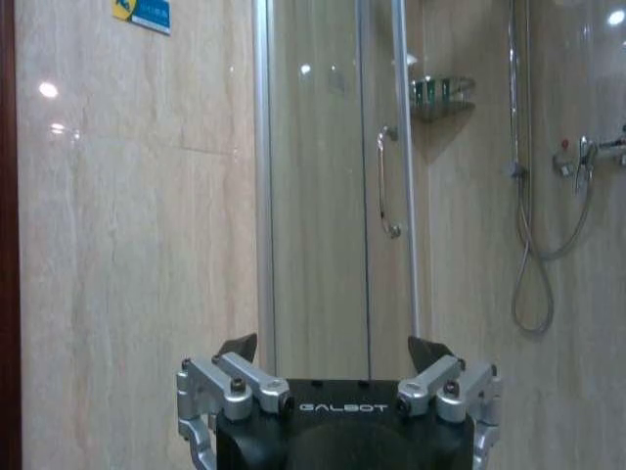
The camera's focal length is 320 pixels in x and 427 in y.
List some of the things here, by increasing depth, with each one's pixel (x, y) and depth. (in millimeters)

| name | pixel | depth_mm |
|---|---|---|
| glass shower door | [340, 289] | 695 |
| shower hose | [524, 204] | 1142 |
| metal corner basket | [432, 98] | 1331 |

